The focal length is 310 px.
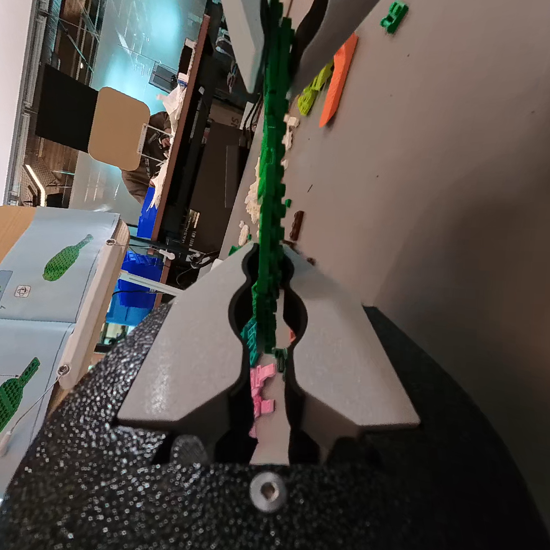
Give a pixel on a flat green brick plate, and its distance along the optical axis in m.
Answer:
[271,156], 0.108 m

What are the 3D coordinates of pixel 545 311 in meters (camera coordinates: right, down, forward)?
(0.073, 0.010, 0.087)

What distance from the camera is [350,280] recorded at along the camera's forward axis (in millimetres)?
172

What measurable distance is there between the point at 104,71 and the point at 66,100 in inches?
100.23

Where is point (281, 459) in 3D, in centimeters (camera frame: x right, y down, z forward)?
(0.4, 11.5, 19.2)

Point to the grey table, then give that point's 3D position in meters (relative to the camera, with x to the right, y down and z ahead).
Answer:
(455, 188), at (0.070, -0.034, 0.124)

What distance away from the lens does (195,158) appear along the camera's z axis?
1.659 m

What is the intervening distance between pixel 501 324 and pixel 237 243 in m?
0.361

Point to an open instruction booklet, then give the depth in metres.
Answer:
(28, 307), 0.386 metres

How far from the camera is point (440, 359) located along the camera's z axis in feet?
0.366

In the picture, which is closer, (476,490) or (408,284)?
(476,490)

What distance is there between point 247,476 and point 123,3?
14.758ft

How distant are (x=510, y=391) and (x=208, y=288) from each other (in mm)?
94

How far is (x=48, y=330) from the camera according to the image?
0.368 meters

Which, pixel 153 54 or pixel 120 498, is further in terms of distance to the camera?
pixel 153 54

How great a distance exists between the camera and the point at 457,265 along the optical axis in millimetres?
115

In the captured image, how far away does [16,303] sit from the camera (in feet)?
1.268

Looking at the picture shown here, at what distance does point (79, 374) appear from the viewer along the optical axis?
359 millimetres

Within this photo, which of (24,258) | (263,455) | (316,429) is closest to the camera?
(316,429)

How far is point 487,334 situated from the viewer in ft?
0.325
